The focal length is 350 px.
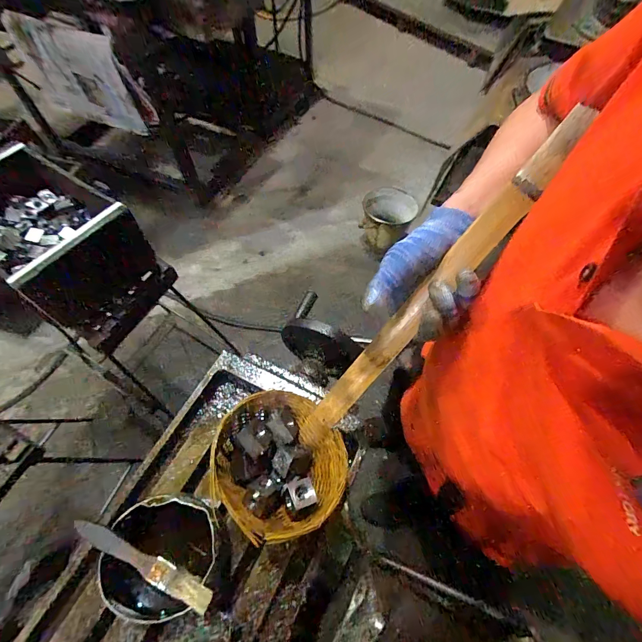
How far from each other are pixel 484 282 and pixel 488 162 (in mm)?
139

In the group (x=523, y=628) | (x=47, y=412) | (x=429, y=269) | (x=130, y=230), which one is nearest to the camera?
(x=429, y=269)

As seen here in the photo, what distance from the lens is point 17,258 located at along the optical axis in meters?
0.685

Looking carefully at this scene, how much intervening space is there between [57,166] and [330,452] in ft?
2.702

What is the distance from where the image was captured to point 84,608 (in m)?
0.352

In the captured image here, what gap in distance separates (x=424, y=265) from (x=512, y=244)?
0.236ft

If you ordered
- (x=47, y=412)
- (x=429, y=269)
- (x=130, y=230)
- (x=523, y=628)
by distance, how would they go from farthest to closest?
1. (x=47, y=412)
2. (x=130, y=230)
3. (x=523, y=628)
4. (x=429, y=269)

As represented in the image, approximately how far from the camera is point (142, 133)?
926 millimetres

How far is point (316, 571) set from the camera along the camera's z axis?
1.253 ft

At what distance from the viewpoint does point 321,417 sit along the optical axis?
0.383 metres

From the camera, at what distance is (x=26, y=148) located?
722mm

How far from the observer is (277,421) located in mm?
386

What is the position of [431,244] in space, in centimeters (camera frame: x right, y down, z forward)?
(9.8, -6.8, 30.7)

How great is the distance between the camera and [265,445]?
381mm

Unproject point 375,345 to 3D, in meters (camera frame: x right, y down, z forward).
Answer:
(0.056, 0.025, 0.355)

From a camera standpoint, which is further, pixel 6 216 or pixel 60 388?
pixel 60 388

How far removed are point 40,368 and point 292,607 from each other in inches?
63.09

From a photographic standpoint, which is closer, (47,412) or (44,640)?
(44,640)

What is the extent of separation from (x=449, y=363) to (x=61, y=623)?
46.5 centimetres

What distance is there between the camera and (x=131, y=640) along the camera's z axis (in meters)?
0.334

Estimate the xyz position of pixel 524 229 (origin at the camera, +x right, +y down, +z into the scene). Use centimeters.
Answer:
(16.7, -7.5, 28.3)

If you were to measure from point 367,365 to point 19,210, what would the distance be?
32.12 inches
